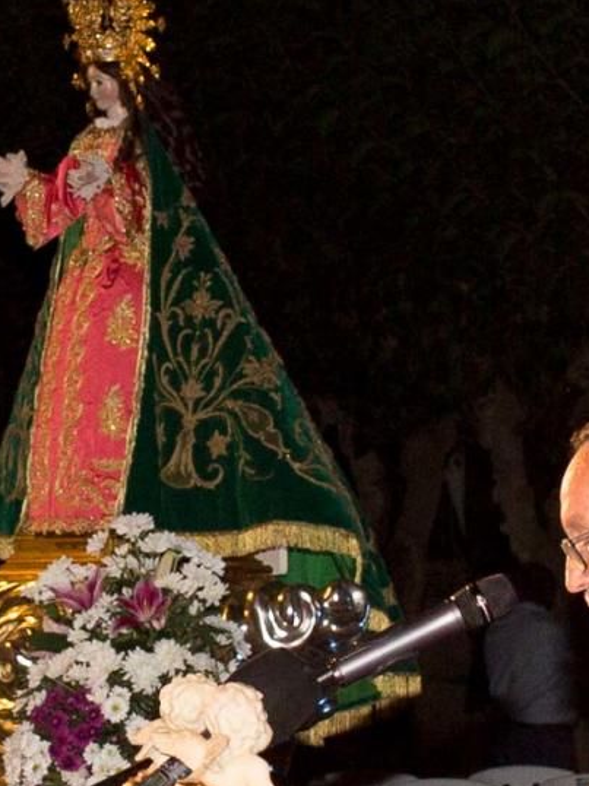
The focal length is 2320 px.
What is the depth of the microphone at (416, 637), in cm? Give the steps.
Opposite edges: (320, 684), (514, 586)
Physical span across the line of sight ≈ 33.5 cm
Span in pixels = √((514 - 320)² + (684 - 586)²) = 217 px
Distance = focal length × physical span / span in pixels = 2320 × 33.5 / 217 = 358.2 cm
